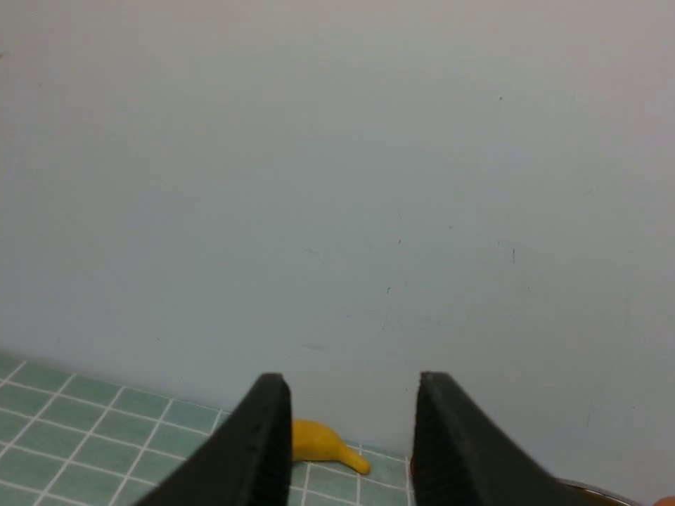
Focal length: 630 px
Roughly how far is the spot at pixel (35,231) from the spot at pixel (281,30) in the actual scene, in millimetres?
It comes to 290 millimetres.
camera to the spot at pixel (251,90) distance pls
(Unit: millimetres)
Looks like 531 millimetres.
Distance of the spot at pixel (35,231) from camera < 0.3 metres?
no
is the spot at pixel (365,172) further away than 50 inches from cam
no
